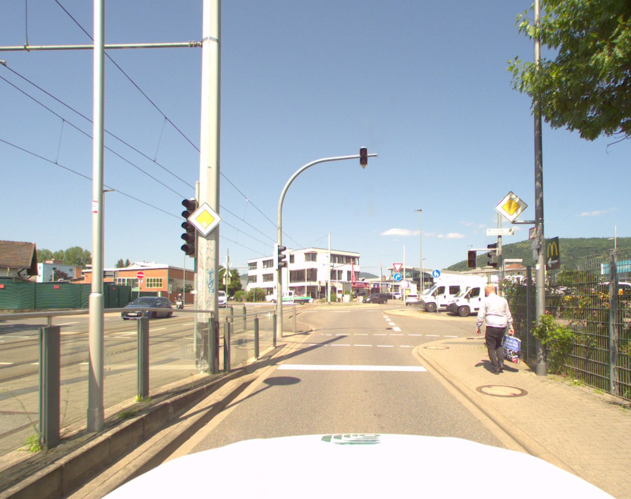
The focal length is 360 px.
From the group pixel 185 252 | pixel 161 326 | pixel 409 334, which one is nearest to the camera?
pixel 185 252

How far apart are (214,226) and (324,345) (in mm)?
5696

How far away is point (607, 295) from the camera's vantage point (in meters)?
4.92

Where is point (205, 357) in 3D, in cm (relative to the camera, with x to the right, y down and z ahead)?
(-260, 257, 879)

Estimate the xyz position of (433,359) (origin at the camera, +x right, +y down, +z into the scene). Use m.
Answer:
(2.76, 2.50, 8.03)

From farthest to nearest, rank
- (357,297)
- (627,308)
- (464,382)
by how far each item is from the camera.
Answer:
1. (357,297)
2. (464,382)
3. (627,308)

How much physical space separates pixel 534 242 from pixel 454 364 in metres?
2.89

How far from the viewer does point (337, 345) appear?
422 inches

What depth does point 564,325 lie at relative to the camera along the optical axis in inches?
229

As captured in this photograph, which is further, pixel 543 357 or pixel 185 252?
pixel 185 252

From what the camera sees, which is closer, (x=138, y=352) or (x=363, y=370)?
(x=138, y=352)

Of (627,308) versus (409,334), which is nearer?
(627,308)

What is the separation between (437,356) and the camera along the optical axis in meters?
8.29

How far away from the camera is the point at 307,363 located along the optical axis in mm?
7861

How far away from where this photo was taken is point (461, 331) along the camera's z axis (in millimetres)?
14849

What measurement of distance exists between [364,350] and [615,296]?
6313 mm

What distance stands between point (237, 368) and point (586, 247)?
520 inches

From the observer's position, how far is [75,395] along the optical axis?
4302mm

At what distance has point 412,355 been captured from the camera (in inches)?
355

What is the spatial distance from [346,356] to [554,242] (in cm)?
950

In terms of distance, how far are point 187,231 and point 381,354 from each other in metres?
5.76

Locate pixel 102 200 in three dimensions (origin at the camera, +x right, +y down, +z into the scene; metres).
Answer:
(-1.85, -0.41, 3.48)

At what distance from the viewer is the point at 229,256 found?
1319 inches
